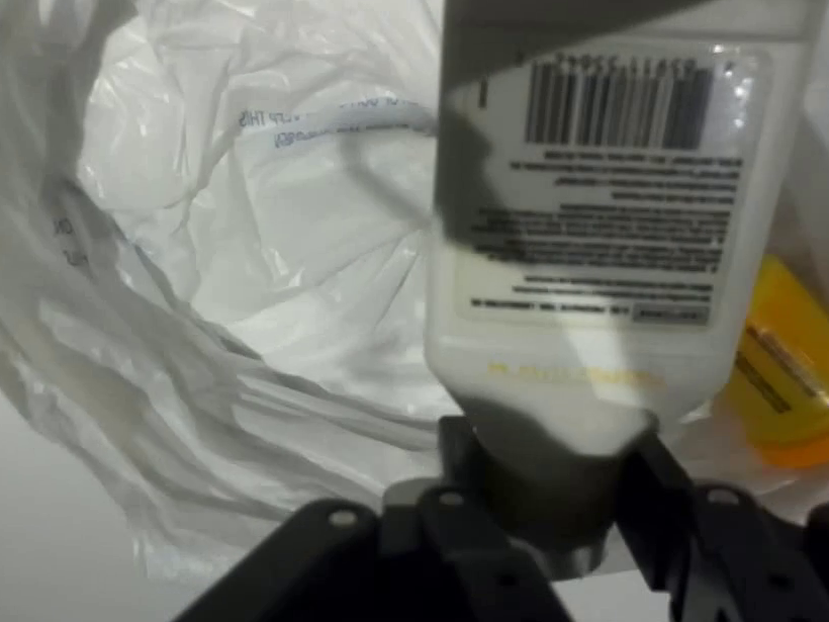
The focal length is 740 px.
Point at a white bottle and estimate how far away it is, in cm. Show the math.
Location: (568, 345)
Opposite edges: (429, 252), (756, 274)
Apparent size = sqrt((756 - 429)^2 + (274 - 252)^2) = 328 px
Physical size: about 5.4 cm
Depth = focal length * physical size / apparent size = 740 * 5.4 / 328 = 12.2 cm
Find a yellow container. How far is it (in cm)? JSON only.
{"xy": [796, 364], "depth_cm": 22.4}
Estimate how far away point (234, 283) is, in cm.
28.5
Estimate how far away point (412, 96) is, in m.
0.230
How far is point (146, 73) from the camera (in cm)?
24.3
